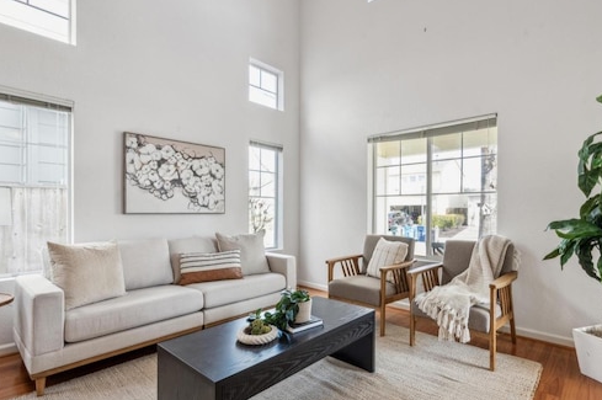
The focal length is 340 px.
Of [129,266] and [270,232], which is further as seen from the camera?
[270,232]

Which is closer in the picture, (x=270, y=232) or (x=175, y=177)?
(x=175, y=177)

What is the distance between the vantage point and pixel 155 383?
228 cm

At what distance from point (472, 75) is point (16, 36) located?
398 cm

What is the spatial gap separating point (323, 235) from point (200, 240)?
171 centimetres

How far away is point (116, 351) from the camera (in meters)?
2.48

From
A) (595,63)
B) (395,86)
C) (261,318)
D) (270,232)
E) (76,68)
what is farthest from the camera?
(270,232)

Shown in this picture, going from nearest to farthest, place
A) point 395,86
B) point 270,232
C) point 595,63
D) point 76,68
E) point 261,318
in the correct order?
point 261,318, point 595,63, point 76,68, point 395,86, point 270,232

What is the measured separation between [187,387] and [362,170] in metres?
3.22

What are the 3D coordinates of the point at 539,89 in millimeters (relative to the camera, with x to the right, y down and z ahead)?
(2113, -976, 2852)

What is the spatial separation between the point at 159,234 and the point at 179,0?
2.56 m

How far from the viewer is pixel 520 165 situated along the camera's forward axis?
294 centimetres

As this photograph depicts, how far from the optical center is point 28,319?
2.24 metres

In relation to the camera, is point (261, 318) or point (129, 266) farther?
point (129, 266)

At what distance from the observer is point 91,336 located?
238 centimetres

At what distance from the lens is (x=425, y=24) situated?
3716 millimetres

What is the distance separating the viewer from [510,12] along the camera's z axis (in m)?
3.07

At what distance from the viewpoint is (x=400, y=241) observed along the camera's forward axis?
3.49 metres

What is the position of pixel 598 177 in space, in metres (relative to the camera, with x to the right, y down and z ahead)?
(1.98, -0.15, 2.09)

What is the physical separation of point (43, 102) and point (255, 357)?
2.86 m

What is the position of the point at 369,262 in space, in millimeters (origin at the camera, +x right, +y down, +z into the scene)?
(760, 685, 3584)

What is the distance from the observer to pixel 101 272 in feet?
8.83

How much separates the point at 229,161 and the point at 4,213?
2.25 meters
